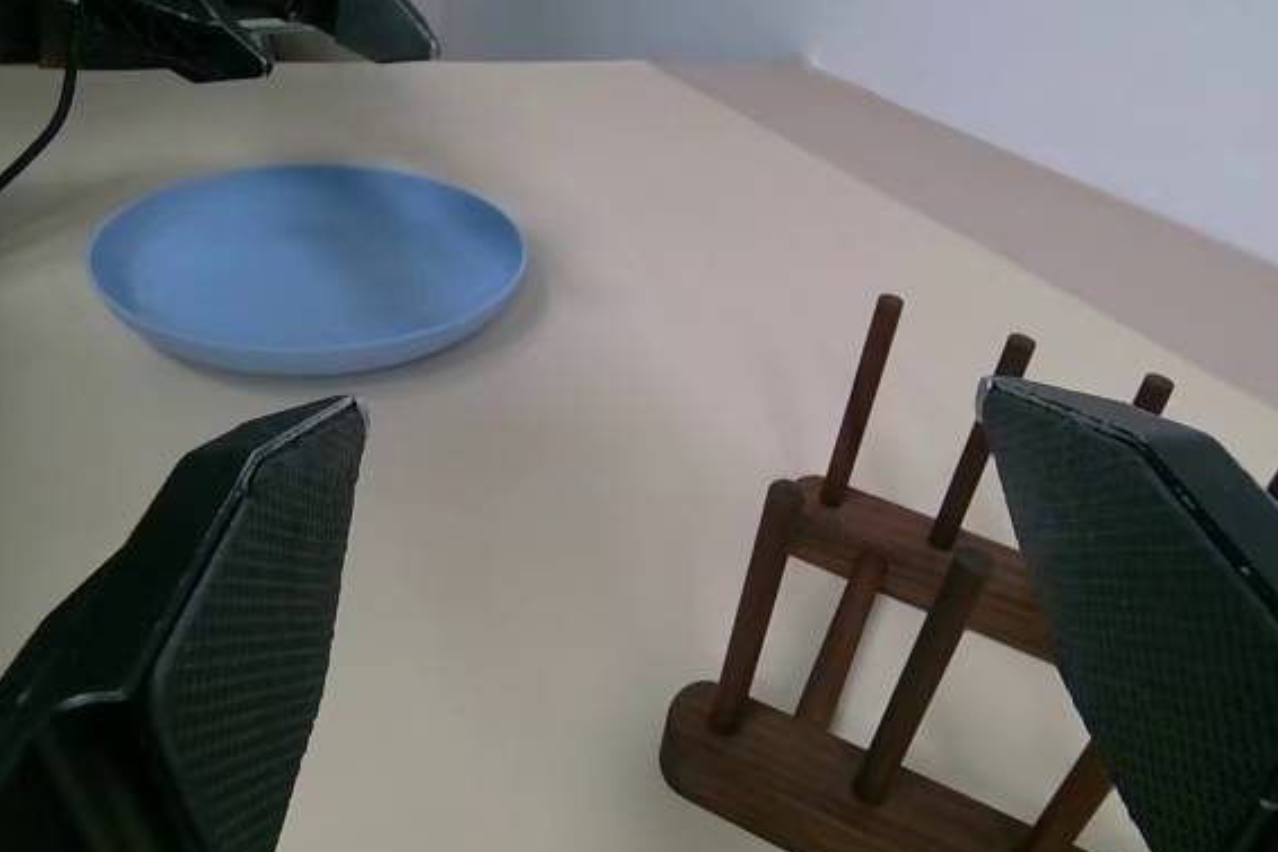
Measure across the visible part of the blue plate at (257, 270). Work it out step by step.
Physical size ~ 18.1 cm
Endpoints: (89, 270), (524, 270)
Size in the image = 524 - 89 = 435 px
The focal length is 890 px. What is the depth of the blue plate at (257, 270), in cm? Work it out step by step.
Distance from the camera = focal length * physical size / size in the image = 890 * 18.1 / 435 = 37.0 cm
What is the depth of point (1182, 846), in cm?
6.9
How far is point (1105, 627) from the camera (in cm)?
7.8
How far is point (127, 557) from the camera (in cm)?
6.6
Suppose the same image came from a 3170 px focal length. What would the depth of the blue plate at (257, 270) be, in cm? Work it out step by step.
Distance from the camera = focal length * physical size / size in the image = 3170 * 18.1 / 435 = 131.9 cm
